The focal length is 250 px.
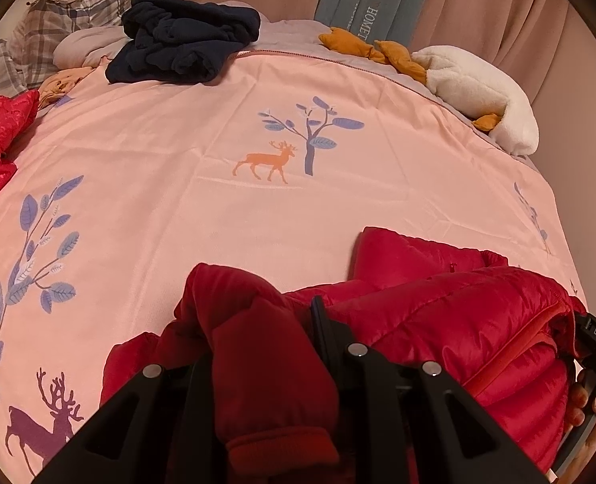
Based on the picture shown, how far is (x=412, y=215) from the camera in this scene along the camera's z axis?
25.9cm

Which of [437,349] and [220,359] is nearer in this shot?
[220,359]

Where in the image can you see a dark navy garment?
(183, 39)

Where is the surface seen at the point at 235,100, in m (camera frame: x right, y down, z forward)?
(-0.096, -0.221, 0.331)

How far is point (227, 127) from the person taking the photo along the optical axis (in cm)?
27.9

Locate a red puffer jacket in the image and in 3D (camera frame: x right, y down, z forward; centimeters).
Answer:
[454, 314], at (9.1, 4.2, 11.8)

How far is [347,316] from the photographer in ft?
0.385

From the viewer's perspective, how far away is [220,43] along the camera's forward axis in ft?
1.035

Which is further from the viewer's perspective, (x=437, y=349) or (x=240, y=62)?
(x=240, y=62)

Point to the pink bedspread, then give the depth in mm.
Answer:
(215,142), 253 mm

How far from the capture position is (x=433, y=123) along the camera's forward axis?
42.0cm

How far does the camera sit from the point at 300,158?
0.268 m

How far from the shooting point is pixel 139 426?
0.042 meters

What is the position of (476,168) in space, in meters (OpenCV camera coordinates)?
(0.390, -0.160, 0.416)

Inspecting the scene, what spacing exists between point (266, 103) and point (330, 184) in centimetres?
20.1

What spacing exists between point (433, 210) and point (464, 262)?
0.300 feet

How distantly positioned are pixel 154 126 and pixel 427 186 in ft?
1.242

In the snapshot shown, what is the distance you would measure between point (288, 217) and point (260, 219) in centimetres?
2.5

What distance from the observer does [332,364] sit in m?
0.077

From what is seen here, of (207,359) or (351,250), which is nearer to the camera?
(207,359)
